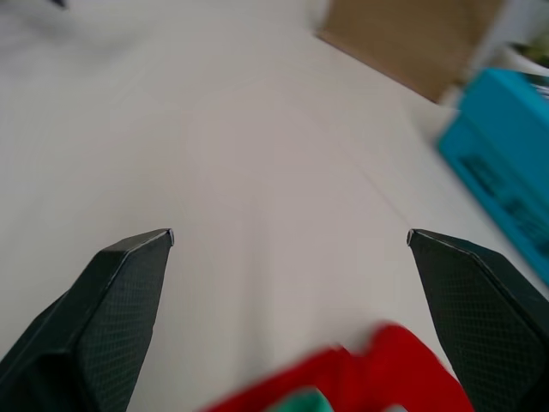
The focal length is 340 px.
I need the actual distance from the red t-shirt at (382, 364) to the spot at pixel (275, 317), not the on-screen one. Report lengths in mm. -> 63 millimeters
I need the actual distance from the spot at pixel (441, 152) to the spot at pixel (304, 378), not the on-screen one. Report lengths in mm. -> 298 millimeters
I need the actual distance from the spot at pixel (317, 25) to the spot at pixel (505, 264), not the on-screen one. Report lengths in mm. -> 547 millimeters
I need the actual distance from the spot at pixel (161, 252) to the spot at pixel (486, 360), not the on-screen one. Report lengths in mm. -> 81 millimeters
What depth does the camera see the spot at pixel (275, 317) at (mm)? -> 196 millimeters
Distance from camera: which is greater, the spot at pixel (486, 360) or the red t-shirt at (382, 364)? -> the red t-shirt at (382, 364)
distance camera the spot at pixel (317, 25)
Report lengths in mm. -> 528 millimeters
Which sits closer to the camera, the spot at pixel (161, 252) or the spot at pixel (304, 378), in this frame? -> the spot at pixel (161, 252)
